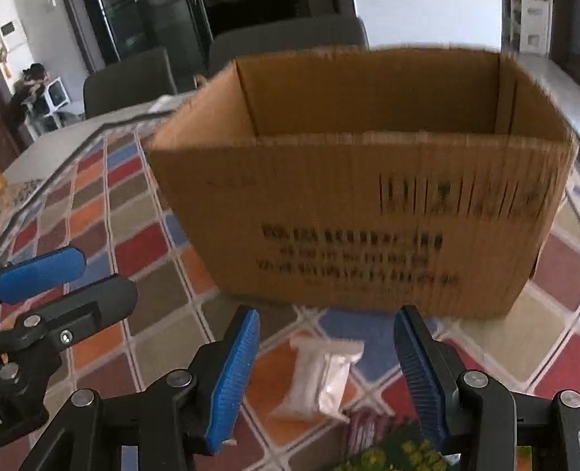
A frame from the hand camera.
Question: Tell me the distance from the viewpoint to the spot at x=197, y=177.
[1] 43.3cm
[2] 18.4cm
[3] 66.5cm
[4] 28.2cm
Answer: 2

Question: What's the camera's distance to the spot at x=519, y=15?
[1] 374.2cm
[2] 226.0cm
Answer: 2

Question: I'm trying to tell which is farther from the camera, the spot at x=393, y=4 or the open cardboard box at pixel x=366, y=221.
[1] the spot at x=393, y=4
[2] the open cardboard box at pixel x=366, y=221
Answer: 1

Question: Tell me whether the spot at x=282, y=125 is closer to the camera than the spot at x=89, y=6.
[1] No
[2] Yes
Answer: 2

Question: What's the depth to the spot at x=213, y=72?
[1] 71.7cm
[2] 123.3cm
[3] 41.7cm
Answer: 1

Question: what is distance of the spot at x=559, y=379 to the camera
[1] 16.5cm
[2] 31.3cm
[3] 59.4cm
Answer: 1

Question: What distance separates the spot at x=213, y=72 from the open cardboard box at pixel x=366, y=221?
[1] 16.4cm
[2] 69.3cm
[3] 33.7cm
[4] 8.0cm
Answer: 2

